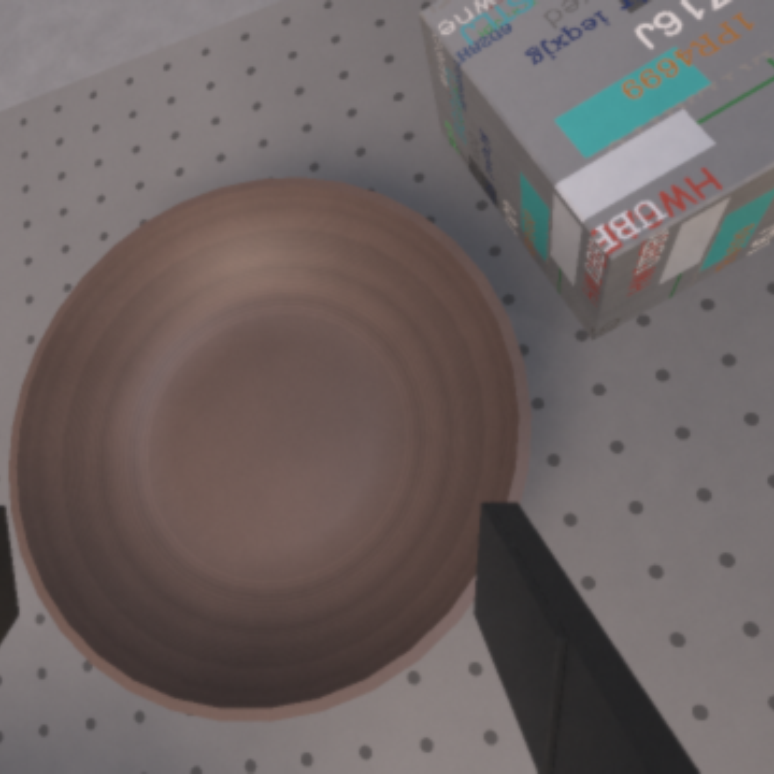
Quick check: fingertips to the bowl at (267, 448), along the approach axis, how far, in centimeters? 9.9
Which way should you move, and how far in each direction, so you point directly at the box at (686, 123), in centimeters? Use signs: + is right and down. [+9.7, -7.6]
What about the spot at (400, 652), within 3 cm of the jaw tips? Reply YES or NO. NO.
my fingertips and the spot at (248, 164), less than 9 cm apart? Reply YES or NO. NO.
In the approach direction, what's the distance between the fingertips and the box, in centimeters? 6.0
